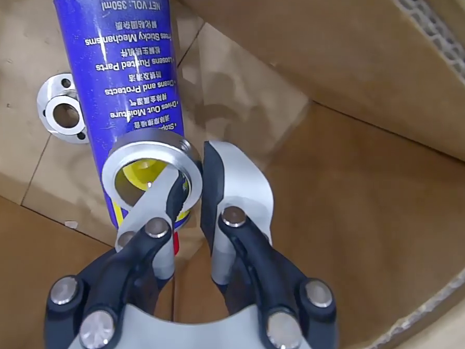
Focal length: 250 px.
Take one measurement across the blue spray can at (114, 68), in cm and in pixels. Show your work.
Actual size: about 6.0 cm
Endpoints: (74, 79), (174, 54)
Apparent size = sqrt((174 - 74)^2 + (79 - 54)^2) = 103 px
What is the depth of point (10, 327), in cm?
15.6
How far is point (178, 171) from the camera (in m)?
0.11
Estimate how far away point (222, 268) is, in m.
0.08
